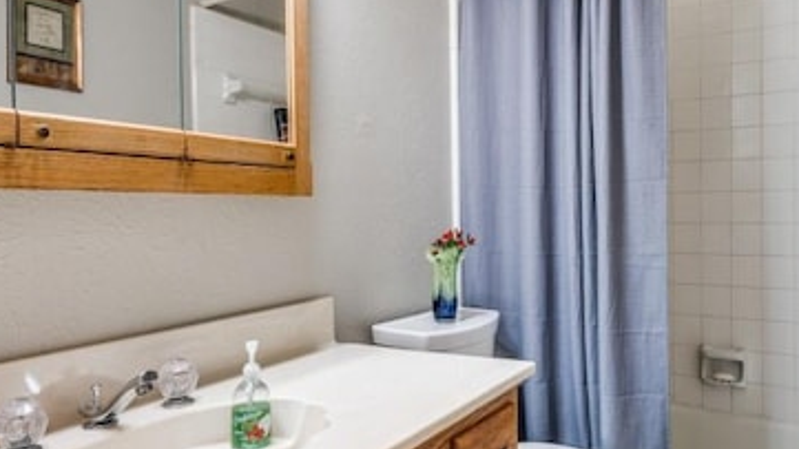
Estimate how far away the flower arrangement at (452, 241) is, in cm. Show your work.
Endpoints: (429, 244), (476, 239)
Actual size ≈ 12.7 cm
Size in the image = √((476 - 429)² + (244 - 239)²) = 47 px
Focal length ≈ 650 px
Depth = focal length · actual size / size in the image = 650 · 12.7 / 47 = 175.6 cm
